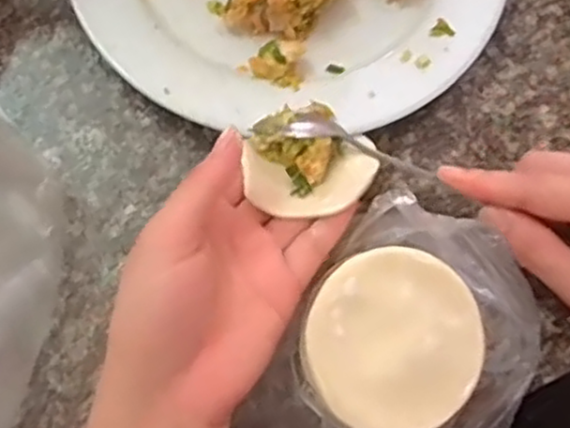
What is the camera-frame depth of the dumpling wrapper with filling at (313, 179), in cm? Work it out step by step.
Edges: (249, 130), (361, 196)
Actual span parallel to the image plane ≈ 6.3 cm
Span in the image = sqrt((361 - 249)^2 + (196 - 130)^2) = 130 px
Focal length ≈ 710 px
Distance = focal length * actual span / span in the image = 710 * 6.3 / 130 = 34.4 cm
